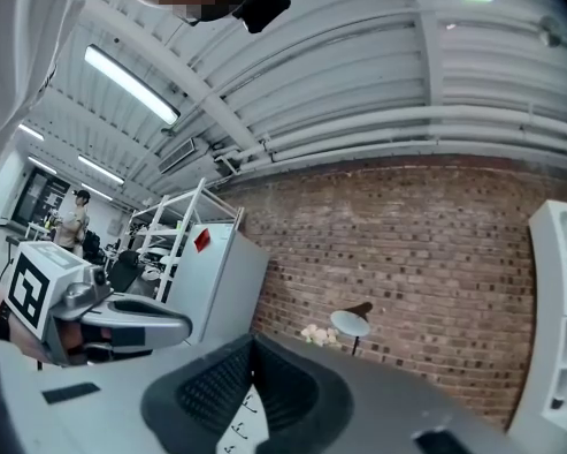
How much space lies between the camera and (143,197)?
4.542 metres

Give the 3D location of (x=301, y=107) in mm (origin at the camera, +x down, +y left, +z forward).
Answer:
(-1275, -230, 1716)

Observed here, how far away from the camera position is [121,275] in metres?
1.266

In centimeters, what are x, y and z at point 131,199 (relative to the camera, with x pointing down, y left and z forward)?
(-105.2, 515.5, 463.5)

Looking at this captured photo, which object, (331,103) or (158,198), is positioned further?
(158,198)

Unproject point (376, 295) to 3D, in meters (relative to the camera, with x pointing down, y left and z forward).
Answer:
(0.457, -0.657, 1.111)

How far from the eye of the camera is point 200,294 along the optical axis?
3.336ft

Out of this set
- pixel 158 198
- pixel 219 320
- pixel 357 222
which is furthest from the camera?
pixel 158 198

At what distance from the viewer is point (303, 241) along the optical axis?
1.582 meters

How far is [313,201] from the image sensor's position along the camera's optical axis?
1.741 m

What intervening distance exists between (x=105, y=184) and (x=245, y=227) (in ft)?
19.045

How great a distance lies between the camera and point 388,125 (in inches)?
57.30

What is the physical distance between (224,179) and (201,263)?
171.3 centimetres

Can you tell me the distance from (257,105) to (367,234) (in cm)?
175.0

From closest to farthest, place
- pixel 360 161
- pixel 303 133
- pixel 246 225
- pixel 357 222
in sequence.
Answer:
1. pixel 357 222
2. pixel 303 133
3. pixel 360 161
4. pixel 246 225

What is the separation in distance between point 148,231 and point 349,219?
237.5 cm

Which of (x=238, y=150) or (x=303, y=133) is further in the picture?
(x=238, y=150)

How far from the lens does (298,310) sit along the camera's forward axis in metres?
1.300

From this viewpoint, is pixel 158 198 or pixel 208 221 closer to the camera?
pixel 208 221

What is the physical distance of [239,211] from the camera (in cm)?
204.6

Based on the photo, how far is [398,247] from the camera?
46.86 inches

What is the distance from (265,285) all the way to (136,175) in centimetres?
472.9

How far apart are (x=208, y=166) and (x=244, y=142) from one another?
0.737m
